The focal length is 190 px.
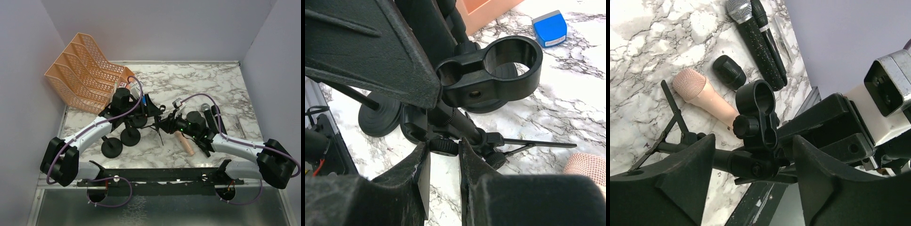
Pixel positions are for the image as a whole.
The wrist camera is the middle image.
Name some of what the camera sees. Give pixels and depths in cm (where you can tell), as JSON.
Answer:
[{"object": "clip", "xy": [503, 65]}, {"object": "small blue box", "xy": [549, 28], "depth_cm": 30.1}, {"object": "stand", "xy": [444, 144], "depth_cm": 12.9}]

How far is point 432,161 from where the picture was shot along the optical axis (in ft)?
0.314

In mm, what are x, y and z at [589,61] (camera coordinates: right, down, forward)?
(191, -73, 275)

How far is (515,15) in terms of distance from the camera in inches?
14.41

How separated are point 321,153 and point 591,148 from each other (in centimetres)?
47.5

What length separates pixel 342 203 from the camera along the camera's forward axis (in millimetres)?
31

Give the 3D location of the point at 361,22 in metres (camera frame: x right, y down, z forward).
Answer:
(-0.037, -0.036, 0.077)

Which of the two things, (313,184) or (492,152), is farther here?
(492,152)

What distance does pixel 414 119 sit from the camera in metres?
0.104

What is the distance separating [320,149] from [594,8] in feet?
1.837

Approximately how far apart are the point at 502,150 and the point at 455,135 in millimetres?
148

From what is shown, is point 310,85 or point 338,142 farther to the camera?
point 310,85

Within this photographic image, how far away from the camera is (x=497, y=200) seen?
31mm

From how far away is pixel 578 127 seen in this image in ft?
0.809

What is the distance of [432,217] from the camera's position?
0.091 metres

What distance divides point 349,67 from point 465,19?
321mm

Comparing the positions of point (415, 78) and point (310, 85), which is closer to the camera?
point (415, 78)

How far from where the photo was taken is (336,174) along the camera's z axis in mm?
371
